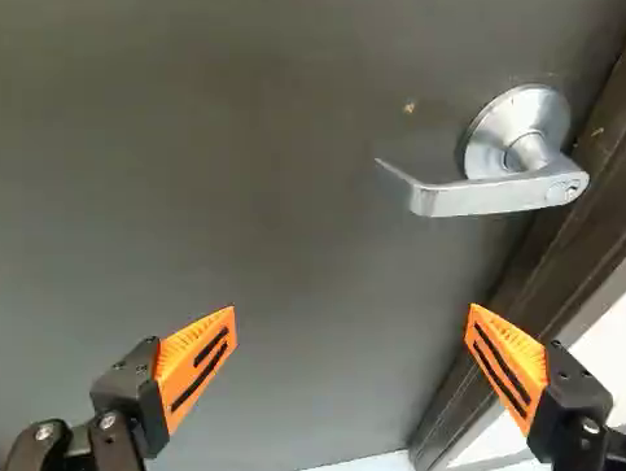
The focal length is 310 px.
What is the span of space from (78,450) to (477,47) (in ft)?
0.934

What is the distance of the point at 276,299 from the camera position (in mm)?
350

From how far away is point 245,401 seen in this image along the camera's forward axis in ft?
1.706

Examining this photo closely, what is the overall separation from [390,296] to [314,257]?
121 mm

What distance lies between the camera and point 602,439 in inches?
3.49

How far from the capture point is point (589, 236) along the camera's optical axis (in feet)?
0.812

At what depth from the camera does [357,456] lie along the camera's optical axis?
853mm

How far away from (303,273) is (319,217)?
7.4 cm

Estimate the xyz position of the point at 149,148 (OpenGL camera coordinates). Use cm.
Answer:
(-11.2, 6.0, -22.7)

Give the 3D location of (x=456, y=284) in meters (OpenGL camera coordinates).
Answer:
(0.177, -0.061, -0.366)

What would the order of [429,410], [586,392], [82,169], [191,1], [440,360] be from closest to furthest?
[586,392], [191,1], [82,169], [440,360], [429,410]

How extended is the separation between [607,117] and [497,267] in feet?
0.618

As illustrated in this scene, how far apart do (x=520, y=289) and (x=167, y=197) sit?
1.210ft

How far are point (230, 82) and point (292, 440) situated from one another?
72.5 cm

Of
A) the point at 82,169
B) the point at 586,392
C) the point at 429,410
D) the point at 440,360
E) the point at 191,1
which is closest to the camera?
the point at 586,392

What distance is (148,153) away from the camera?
22.9cm

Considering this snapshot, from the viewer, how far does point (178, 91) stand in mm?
204

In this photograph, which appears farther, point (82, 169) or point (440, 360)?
point (440, 360)

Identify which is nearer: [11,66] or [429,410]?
[11,66]

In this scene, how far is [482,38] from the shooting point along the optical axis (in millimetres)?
193

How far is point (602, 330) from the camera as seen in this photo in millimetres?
369

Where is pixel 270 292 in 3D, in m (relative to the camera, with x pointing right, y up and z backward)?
(-0.046, -0.062, -0.342)
